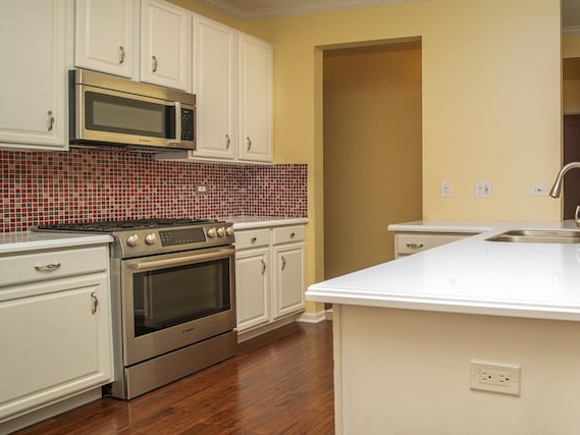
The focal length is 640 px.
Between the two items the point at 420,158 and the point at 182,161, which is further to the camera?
the point at 420,158

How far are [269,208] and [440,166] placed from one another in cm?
139

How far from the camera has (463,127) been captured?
14.4 ft

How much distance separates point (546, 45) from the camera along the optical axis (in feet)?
13.6

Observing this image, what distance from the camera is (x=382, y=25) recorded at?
466 cm

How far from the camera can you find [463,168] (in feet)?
14.4

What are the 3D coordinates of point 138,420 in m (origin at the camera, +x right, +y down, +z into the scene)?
(-0.67, 0.90, 2.81)

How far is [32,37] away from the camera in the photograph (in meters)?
2.88

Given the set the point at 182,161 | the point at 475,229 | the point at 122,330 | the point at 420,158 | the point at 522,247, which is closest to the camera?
the point at 522,247

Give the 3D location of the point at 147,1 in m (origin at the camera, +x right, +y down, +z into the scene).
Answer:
(-0.80, -1.21, 3.56)

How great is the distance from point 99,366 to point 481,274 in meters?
2.03

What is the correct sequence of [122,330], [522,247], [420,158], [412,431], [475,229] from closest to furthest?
[412,431] → [522,247] → [122,330] → [475,229] → [420,158]

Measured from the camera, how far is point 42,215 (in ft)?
10.9

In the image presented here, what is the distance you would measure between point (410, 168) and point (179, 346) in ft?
10.3

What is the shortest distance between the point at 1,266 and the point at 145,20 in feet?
5.55

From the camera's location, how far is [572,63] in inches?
238

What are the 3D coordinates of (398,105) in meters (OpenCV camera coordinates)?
(0.98, -1.02, 5.81)

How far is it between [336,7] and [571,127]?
3.59 meters

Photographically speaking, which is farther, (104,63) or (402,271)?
(104,63)

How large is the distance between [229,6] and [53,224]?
2.34 meters

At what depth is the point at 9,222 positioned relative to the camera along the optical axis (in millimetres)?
3147

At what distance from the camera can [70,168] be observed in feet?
11.5

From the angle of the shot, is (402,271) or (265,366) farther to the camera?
(265,366)
